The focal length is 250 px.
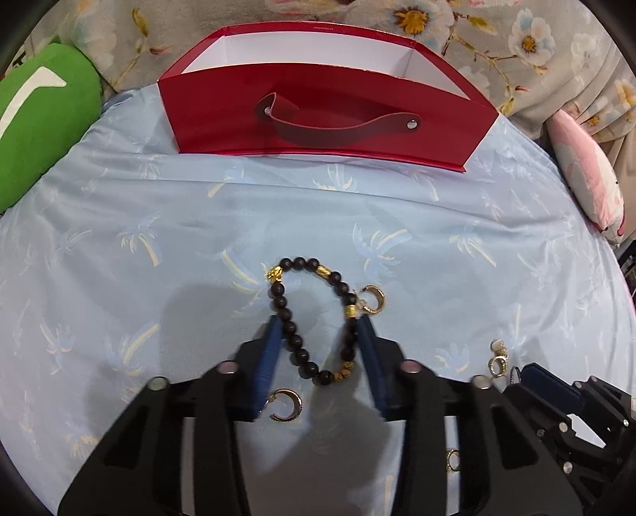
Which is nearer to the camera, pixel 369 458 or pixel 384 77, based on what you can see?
pixel 369 458

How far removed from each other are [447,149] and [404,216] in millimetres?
124

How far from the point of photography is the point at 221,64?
0.275m

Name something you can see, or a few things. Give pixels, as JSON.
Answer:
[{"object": "bracelet", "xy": [314, 317]}]

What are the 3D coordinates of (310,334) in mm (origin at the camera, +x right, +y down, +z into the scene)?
(-4, 42, 130)

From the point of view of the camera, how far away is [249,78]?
14.8cm

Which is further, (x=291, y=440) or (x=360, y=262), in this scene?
(x=360, y=262)

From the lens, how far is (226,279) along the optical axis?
141 mm

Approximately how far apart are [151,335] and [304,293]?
9.7cm

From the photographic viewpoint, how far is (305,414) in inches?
4.12

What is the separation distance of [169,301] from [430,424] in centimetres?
14.5

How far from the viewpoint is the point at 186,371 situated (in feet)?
0.352

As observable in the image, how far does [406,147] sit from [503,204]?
14.8 cm

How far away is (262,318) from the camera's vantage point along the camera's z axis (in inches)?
5.17

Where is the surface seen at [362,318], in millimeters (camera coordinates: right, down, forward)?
(22, 30, 117)

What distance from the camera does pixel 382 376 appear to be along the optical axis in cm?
7.5

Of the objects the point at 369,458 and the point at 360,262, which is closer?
the point at 369,458

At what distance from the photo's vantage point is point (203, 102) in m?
0.160
